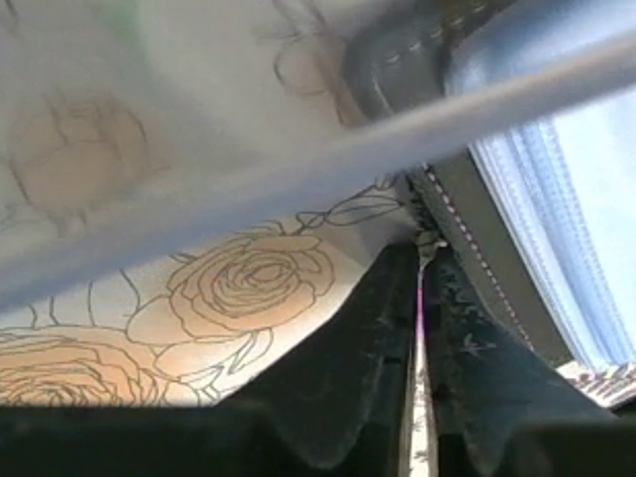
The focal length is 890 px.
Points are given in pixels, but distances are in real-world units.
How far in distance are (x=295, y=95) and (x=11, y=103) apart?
34mm

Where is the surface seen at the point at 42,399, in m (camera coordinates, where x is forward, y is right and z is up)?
(0.157, -0.045, -0.026)

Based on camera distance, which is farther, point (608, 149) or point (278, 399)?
point (608, 149)

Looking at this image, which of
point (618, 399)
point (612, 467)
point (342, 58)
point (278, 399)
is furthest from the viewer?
point (618, 399)

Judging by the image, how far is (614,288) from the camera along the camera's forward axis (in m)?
0.157

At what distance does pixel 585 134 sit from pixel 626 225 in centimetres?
2.6

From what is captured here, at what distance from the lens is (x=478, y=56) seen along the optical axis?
11.2 centimetres

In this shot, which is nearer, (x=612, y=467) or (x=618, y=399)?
(x=612, y=467)

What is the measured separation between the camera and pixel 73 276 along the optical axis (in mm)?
134

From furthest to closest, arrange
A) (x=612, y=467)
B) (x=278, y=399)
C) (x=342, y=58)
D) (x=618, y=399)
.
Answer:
(x=618, y=399)
(x=342, y=58)
(x=278, y=399)
(x=612, y=467)

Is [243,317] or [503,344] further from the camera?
[243,317]

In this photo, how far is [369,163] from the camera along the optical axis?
12.6 centimetres

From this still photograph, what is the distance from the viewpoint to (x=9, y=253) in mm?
127

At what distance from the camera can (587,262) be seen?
149 millimetres

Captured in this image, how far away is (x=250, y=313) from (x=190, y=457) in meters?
0.117

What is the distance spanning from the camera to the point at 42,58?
0.338 ft

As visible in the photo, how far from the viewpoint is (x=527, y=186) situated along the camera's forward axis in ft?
0.428

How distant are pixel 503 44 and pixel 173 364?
3.23 inches

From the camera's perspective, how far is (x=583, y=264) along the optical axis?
0.492 ft

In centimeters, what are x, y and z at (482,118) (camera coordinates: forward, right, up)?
(11.8, 2.3, 1.6)

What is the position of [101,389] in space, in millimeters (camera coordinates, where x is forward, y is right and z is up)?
(159, -36, -25)

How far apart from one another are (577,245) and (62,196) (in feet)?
0.265
